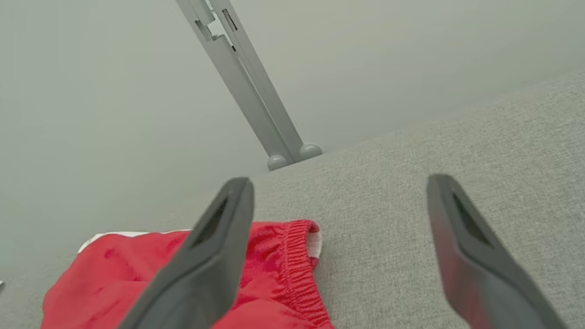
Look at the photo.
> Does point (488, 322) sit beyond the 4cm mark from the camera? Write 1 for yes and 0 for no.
1
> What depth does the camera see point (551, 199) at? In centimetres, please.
Approximately 25.2cm
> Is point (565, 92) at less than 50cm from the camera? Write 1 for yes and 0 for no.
1
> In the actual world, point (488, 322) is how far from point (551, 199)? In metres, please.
Approximately 0.219m
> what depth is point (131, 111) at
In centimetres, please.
Approximately 80.2cm
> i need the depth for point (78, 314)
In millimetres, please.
Approximately 298mm
